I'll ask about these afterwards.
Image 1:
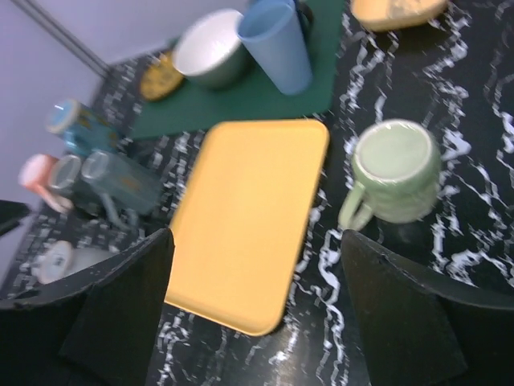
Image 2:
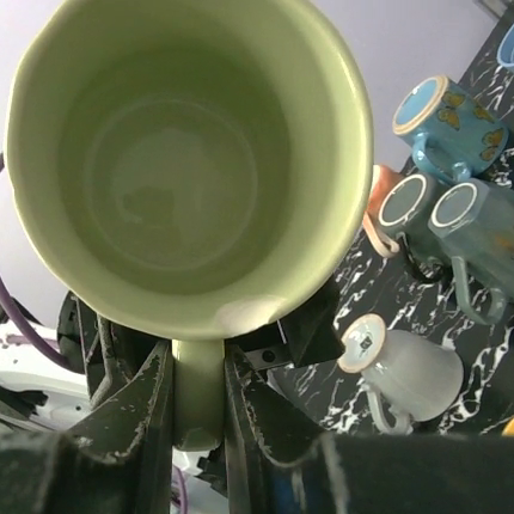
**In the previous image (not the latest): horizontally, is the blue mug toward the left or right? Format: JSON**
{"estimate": "left"}

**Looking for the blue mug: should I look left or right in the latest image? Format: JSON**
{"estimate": "right"}

